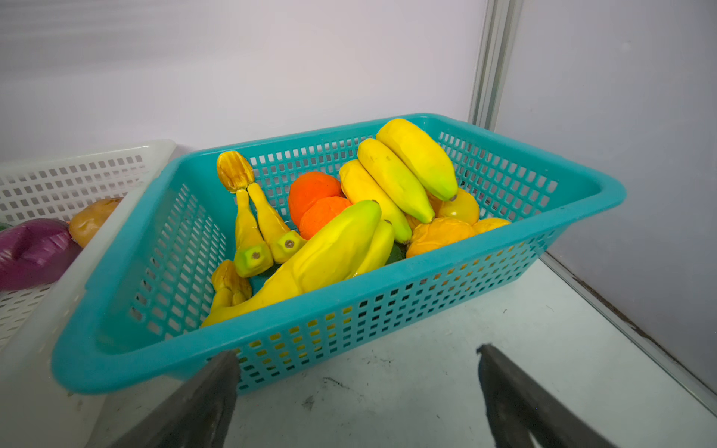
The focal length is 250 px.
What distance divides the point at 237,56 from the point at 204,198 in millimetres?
178

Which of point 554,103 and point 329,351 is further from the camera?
point 554,103

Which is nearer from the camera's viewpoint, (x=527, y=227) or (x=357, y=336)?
(x=527, y=227)

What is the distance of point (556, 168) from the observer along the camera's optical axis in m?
0.218

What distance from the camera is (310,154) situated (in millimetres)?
331

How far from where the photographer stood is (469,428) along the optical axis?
162 mm

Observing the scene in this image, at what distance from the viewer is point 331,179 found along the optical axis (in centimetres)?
30.3

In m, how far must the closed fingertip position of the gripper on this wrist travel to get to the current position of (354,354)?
0.121

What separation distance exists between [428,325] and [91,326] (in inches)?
8.50

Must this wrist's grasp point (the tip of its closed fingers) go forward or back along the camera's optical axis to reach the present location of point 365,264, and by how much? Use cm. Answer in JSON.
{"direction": "forward", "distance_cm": 7.0}

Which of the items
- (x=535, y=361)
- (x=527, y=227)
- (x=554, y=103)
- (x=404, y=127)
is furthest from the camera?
(x=554, y=103)

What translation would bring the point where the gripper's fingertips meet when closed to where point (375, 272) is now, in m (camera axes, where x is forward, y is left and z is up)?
(0.035, -0.012, 0.024)

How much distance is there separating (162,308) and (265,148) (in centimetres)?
20.4

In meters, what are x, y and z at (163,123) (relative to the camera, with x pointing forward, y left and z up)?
(0.340, 0.258, 0.118)

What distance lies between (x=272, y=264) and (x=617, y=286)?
0.352 meters

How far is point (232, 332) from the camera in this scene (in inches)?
4.14

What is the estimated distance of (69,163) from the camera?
0.314m

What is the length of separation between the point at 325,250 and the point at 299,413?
11.3 cm

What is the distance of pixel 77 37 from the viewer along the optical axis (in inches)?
11.19

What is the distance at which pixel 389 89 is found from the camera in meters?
0.375

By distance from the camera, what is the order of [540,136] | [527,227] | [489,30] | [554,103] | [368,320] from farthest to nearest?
[489,30] > [540,136] > [554,103] > [368,320] > [527,227]

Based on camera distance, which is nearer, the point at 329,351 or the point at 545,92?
the point at 329,351

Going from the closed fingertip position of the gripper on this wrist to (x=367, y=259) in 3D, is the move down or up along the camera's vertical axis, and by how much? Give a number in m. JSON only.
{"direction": "up", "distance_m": 0.024}

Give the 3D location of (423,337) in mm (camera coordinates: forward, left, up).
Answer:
(211, -58, -95)

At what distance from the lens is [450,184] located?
8.48 inches

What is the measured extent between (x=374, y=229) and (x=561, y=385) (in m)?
0.172

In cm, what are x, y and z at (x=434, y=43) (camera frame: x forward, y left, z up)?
(35.7, -11.4, 23.1)
